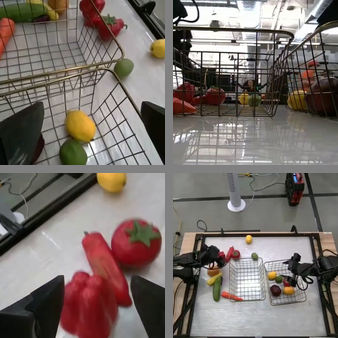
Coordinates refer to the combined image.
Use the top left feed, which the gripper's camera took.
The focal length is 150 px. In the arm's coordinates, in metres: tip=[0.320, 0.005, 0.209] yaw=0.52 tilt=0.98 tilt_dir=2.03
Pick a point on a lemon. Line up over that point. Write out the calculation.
Lemon: pixel (80, 125)
Going straight down, the gripper lands at: (76, 152)
Error right in the picture ≈ 0.005 m
Error up in the picture ≈ 0.042 m
Picture right, in the arm's axes = (cos(yaw), sin(yaw)) = (cos(0.52), sin(0.52)) = (0.868, 0.497)
Picture up, in the arm's axes = (-sin(yaw), cos(yaw)) = (-0.497, 0.868)
Move = error right × picture right + error up × picture up = 0.005 × (0.868, 0.497) + 0.042 × (-0.497, 0.868) = (-0.017, 0.039) m
New position = tip + move = (0.320, 0.005) + (-0.017, 0.039) = (0.303, 0.044) m
Length of the move = √((-0.017)² + 0.039²) = 0.043 m
Lined up before moving (within 0.02 m)? 0.043 ≥ 0.02, so no
